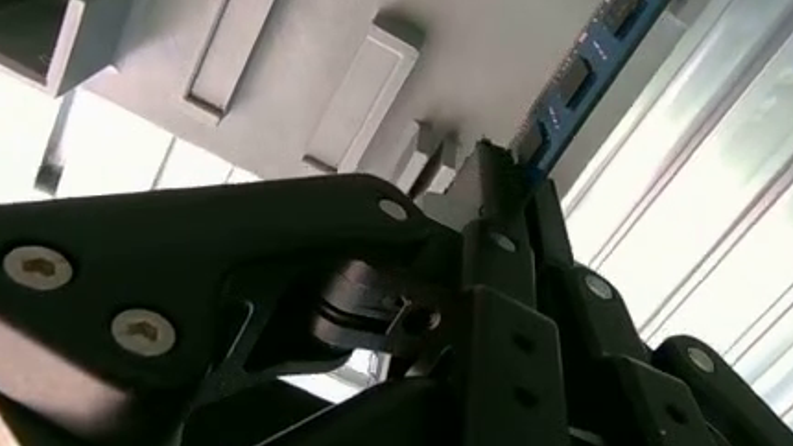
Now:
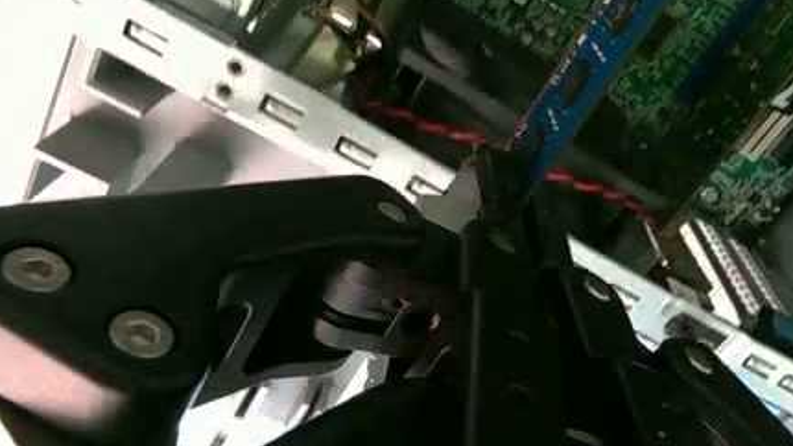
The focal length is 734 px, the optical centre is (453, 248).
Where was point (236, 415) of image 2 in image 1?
hidden
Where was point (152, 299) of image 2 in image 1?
on the gripper
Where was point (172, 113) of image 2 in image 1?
out of view
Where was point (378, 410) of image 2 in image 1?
on the gripper
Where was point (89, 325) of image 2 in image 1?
on the gripper
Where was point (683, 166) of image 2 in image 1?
out of view
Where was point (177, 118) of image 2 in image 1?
out of view
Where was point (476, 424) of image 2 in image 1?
on the gripper
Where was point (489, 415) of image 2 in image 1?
on the gripper
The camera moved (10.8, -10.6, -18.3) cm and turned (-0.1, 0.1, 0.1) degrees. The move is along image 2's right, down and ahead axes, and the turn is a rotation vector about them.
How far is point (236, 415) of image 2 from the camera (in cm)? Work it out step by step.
Match in image 1: hidden, so can't triangulate
Estimated depth ≈ 45.6 cm
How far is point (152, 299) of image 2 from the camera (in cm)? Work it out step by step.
Match in image 1: it moves with the camera, so can't triangulate
Estimated depth ≈ 7.9 cm
